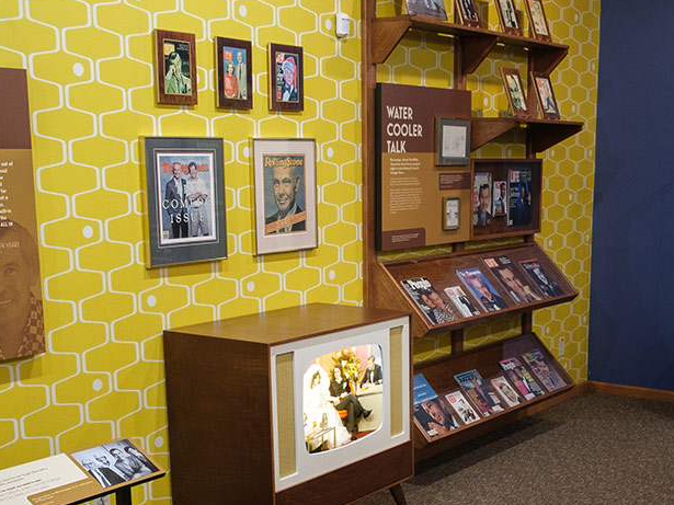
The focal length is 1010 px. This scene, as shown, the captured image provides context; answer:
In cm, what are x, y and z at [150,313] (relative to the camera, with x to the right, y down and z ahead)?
(-73, 25, 419)

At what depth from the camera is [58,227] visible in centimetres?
384

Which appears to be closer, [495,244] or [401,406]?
[401,406]

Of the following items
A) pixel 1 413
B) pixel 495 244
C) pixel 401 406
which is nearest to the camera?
pixel 1 413

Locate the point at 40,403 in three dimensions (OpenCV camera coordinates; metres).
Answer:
(-1.06, 0.56, 3.82)

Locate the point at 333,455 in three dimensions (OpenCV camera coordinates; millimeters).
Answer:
(-10, 850, 4224)

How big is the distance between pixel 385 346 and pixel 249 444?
2.78 ft

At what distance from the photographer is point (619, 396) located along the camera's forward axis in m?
7.02

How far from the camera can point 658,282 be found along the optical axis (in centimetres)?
688

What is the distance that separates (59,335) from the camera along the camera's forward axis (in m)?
3.87

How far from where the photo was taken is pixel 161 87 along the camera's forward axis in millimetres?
4148

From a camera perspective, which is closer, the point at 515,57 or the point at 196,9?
the point at 196,9

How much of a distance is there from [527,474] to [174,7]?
2889 mm

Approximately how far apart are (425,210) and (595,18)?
249cm

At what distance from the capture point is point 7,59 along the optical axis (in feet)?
12.1

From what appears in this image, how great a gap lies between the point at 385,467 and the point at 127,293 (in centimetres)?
137

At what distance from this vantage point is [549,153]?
6.63 metres

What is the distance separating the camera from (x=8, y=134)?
3631 mm

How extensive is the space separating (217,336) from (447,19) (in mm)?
2227

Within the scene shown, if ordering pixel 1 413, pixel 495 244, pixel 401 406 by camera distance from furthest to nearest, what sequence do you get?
pixel 495 244
pixel 401 406
pixel 1 413

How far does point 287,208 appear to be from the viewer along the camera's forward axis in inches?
186

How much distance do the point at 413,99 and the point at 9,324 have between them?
245 cm
